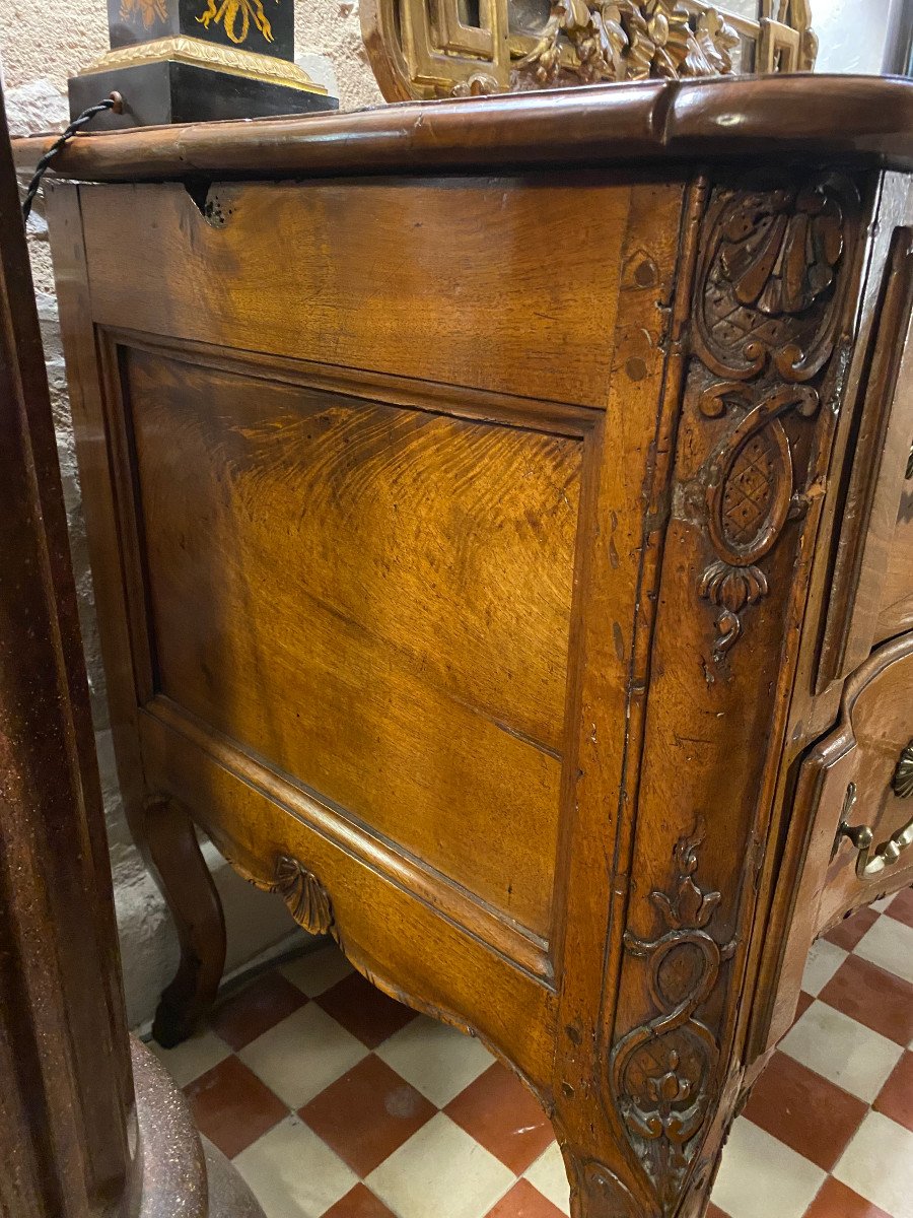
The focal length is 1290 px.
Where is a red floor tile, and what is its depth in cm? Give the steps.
Location: (367, 1114)
Opposite edges: (312, 1129), (424, 1097)
Span in pixels = √((424 - 312)² + (1129 - 1097)²) = 116 px
Actual span ≈ 10.0 cm
Depth = focal length · actual span / span in pixels = 1290 · 10.0 / 116 = 111.2 cm
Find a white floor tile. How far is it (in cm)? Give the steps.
Location: (841, 1050)
Opposite edges: (792, 1027), (888, 1074)
Span in pixels = √((888 - 792)² + (1074 - 1027)²) = 107 px
Actual span ≈ 10.0 cm
Depth = focal length · actual span / span in pixels = 1290 · 10.0 / 107 = 120.6 cm
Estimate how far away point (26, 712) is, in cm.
63.6
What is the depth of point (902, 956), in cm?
136.4
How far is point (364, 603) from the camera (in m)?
0.766
